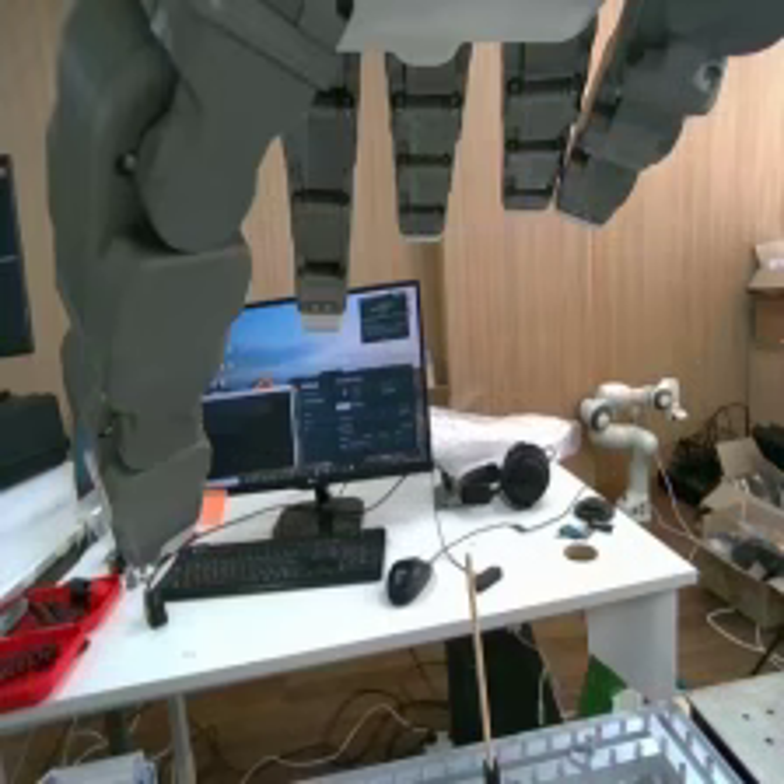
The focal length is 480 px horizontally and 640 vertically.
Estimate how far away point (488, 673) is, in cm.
104.2
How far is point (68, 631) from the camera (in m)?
0.794
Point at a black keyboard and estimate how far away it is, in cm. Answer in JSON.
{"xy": [274, 565], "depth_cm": 93.4}
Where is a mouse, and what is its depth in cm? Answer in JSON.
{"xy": [407, 579], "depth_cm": 81.1}
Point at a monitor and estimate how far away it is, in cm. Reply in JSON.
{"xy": [288, 404], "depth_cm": 108.8}
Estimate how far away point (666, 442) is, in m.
2.911
